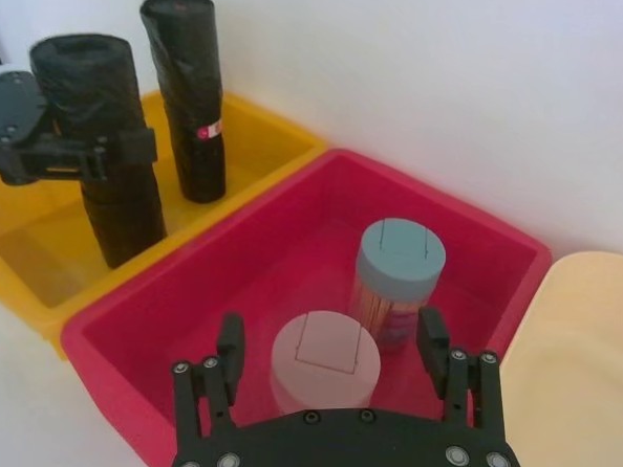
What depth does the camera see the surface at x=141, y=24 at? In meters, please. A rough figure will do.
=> 0.42 meters
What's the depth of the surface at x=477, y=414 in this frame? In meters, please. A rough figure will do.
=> 0.13 meters
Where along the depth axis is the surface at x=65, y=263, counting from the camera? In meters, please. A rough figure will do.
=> 0.31 meters
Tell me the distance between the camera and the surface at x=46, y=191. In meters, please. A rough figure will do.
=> 0.33 meters
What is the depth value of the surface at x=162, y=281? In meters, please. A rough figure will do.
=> 0.23 meters
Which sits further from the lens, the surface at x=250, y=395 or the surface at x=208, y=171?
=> the surface at x=208, y=171
